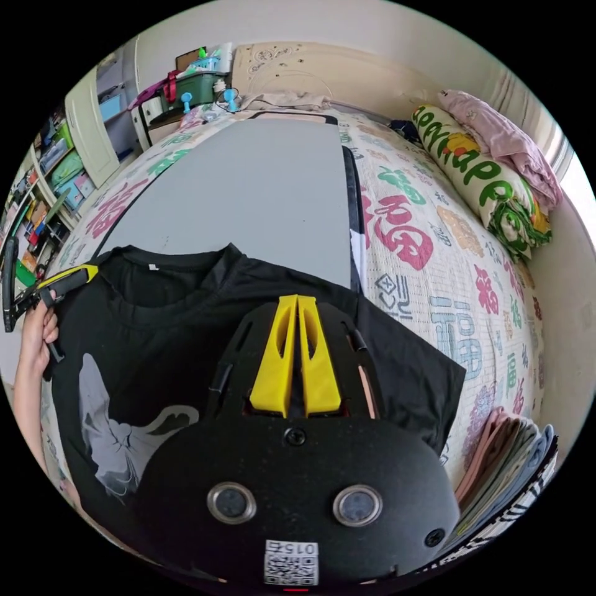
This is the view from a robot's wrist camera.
Prompt: 20 inches — is the point at (395, 332) closer than that to the camera?
Response: yes

Prompt: In this picture, how far from the camera is the point at (245, 184), in inches? Leave out the unit.
Response: 11.6

Prompt: If I'm looking through this camera, how far away is the point at (223, 161), in inches? Leave out the unit.
Response: 13.3

Prompt: closest to cam between the point at (405, 222) and the point at (193, 339)?
Response: point at (193, 339)

Prompt: What depth would a depth sensor at the camera report for the point at (210, 320), in inches? Leave out the unit.
Response: 7.2

Prompt: distance camera the point at (377, 321)
I need it in inches. Leave out the unit.
Response: 8.1

Prompt: The point at (223, 161) is how far from the point at (377, 321), in inches? Leave out the unit.
Response: 19.5

